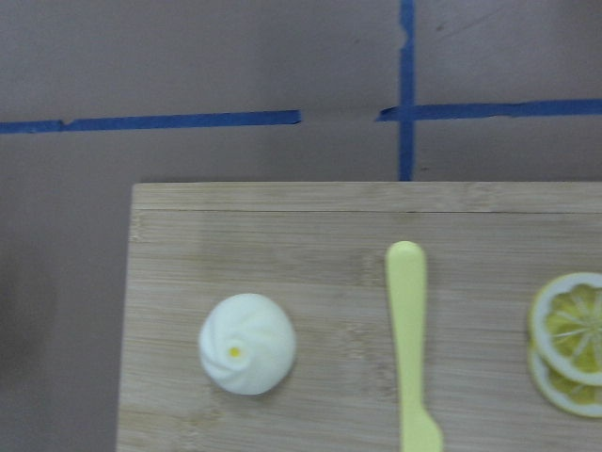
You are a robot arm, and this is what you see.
depth at the spot at pixel x=403, y=146 = 11.1 in
viewer distance to the spot at pixel x=112, y=111 = 13.2 in
point-to-point distance the spot at pixel x=55, y=205–the spot at pixel x=545, y=432 = 14.3 in
the spot at pixel x=55, y=205 farther than the spot at pixel x=544, y=250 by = 3.9 in
the spot at pixel x=342, y=99 vs the spot at pixel x=545, y=432 nearer camera = the spot at pixel x=545, y=432
the spot at pixel x=442, y=217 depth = 10.2 in
